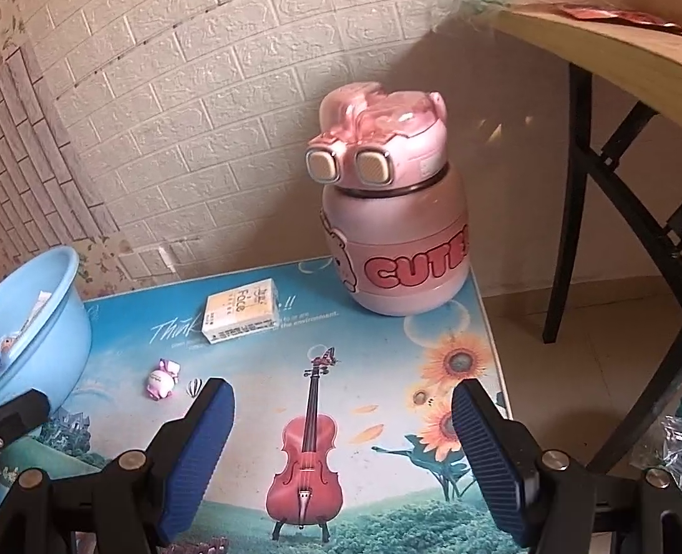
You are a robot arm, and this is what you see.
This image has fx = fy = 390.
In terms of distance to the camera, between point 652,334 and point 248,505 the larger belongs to point 652,334.
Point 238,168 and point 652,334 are 42.7 inches apart.
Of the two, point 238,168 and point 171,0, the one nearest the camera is point 171,0.
